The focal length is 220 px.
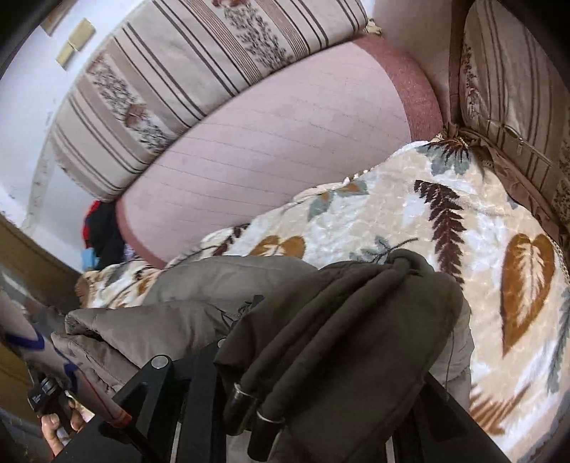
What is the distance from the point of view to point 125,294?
0.50 metres

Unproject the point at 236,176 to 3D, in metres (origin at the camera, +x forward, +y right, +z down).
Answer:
(0.366, -0.079, -0.121)

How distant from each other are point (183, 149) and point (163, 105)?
10.1 centimetres

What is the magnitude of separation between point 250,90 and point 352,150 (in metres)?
0.21

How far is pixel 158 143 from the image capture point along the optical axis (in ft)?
1.16

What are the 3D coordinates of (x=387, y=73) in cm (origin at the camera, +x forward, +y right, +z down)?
(25.0, 17.9, -29.2)

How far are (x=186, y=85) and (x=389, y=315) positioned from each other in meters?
0.43

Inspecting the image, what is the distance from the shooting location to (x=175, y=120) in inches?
12.94

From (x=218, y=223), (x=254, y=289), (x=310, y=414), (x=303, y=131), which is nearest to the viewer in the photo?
(x=310, y=414)

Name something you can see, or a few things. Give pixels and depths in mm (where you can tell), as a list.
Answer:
- jacket [185, 306]
- blanket [445, 221]: 228 mm

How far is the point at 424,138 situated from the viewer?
0.30 meters

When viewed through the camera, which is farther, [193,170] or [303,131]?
[193,170]

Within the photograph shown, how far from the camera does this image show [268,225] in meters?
0.39

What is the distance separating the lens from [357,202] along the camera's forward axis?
324mm

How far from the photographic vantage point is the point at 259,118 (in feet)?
1.04

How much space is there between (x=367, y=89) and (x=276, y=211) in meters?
0.28

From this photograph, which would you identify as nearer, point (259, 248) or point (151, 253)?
point (259, 248)

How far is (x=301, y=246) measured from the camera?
325 millimetres
